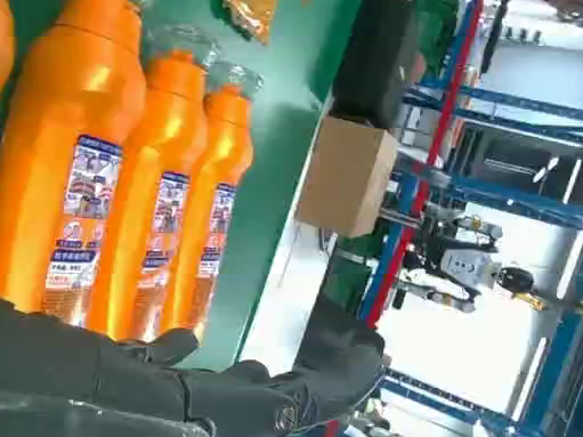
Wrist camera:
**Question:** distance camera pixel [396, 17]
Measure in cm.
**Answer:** roughly 90 cm

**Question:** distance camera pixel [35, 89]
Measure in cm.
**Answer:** roughly 28 cm

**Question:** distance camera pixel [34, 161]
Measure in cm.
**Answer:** roughly 28 cm

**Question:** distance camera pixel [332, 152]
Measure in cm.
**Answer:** roughly 94 cm

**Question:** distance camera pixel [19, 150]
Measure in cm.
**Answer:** roughly 28 cm

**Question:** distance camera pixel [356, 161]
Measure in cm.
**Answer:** roughly 94 cm

